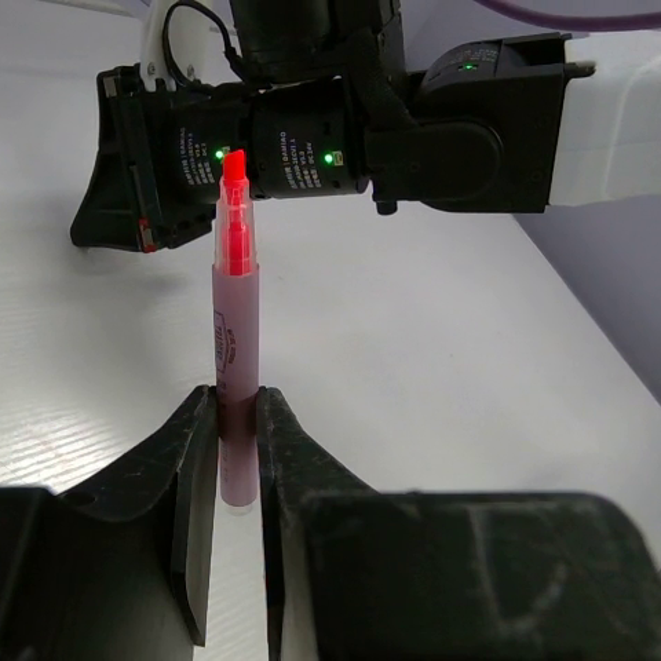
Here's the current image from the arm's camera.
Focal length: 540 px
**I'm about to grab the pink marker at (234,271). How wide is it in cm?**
1.0 centimetres

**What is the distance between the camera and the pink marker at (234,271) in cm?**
12.2 centimetres

